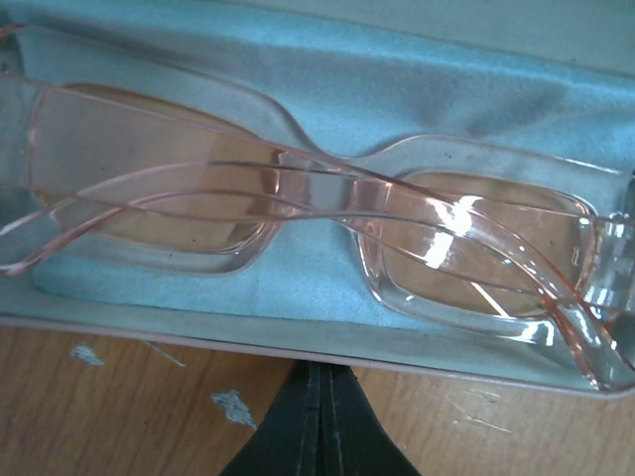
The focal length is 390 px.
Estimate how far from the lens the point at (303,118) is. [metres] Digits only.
0.090

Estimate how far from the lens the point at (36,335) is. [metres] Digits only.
0.093

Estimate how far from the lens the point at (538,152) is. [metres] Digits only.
0.092

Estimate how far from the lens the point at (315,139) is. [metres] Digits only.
0.090

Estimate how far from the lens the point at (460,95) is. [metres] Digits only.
0.090

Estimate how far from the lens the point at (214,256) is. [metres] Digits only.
0.089

